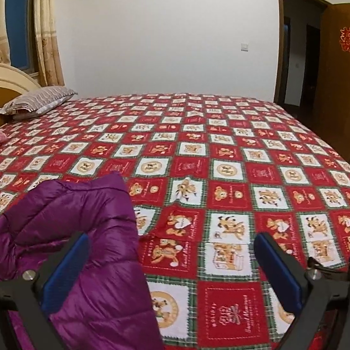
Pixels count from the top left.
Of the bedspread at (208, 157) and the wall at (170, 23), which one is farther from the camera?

wall

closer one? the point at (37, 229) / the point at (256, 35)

point at (37, 229)

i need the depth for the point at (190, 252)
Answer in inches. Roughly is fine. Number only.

12

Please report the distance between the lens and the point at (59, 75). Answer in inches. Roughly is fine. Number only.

59

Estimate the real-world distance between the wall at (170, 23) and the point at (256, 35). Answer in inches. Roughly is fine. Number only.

38

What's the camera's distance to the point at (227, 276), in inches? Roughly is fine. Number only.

10

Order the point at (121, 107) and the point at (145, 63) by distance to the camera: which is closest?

point at (121, 107)

